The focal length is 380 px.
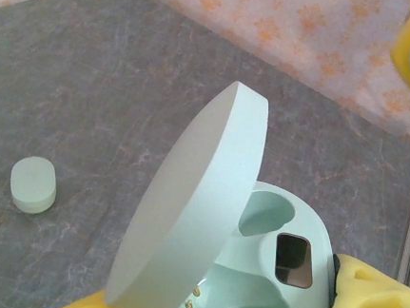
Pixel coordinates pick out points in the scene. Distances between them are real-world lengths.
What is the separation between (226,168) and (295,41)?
2.322 feet

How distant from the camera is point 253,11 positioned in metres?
0.72

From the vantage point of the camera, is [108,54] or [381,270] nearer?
[381,270]

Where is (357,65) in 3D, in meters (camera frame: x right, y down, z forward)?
(0.281, -0.164, 0.668)

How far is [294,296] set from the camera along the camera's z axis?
75 mm

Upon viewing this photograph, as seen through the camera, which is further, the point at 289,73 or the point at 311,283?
the point at 289,73

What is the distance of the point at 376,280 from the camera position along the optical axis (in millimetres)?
75

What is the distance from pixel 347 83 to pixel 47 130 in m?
0.53

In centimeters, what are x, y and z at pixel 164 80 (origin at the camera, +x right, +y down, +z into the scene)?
(-6.2, -11.6, 59.2)

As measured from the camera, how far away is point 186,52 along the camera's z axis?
2.176ft

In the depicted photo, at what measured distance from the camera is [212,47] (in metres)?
0.69

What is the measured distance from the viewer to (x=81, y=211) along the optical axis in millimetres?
402

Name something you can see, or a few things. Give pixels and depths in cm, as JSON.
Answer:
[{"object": "loose earbud", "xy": [33, 184], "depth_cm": 38.3}, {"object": "charging case", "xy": [261, 304], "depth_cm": 7.7}]

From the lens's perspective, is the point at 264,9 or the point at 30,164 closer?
the point at 30,164

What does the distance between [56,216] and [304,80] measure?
53.9 cm

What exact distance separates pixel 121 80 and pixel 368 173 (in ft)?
1.31

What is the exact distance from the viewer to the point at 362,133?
0.62m

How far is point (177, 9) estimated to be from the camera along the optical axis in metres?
0.82
